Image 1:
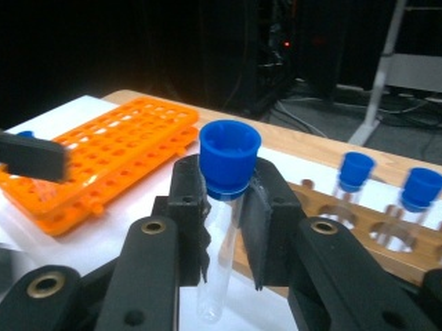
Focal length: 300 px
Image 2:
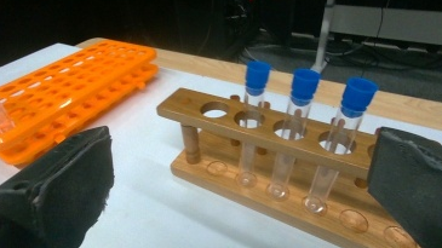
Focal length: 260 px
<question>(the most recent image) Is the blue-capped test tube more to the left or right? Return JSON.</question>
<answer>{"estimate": "right"}</answer>
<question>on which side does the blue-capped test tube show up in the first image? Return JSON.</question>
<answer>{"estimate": "right"}</answer>
